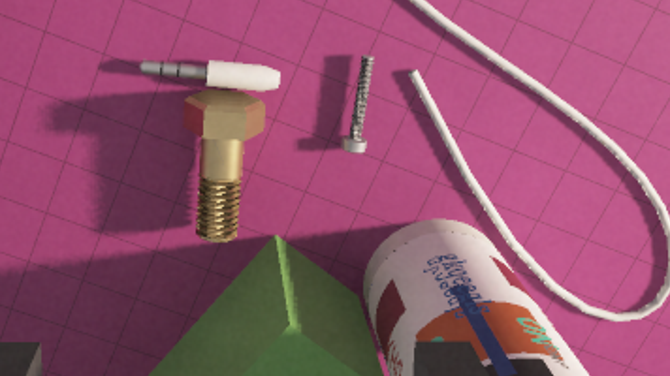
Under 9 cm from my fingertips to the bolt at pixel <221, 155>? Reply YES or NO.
NO
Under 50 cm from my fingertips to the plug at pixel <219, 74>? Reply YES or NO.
YES
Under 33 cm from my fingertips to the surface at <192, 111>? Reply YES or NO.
YES
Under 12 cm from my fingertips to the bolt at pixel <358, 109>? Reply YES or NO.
NO
